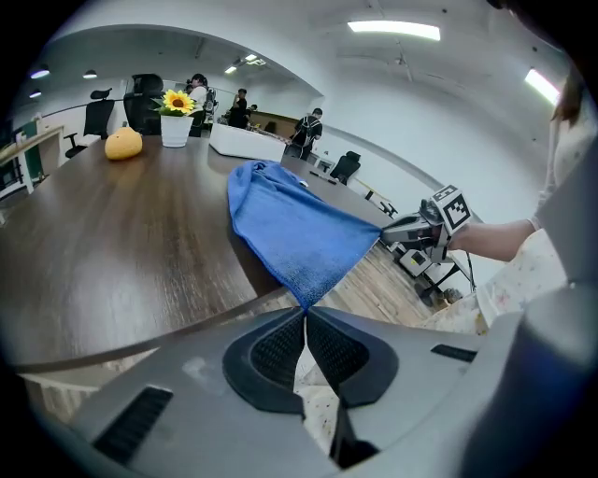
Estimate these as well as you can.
which of the spot at [238, 304] and the spot at [180, 221] does the camera see from farther away

The spot at [180, 221] sits farther back.

which of the spot at [225, 302] and the spot at [249, 153] does the camera see from farther away

The spot at [249, 153] sits farther back.

which of the spot at [183, 332] and the spot at [219, 195] does the camera see from farther away

The spot at [219, 195] sits farther back.

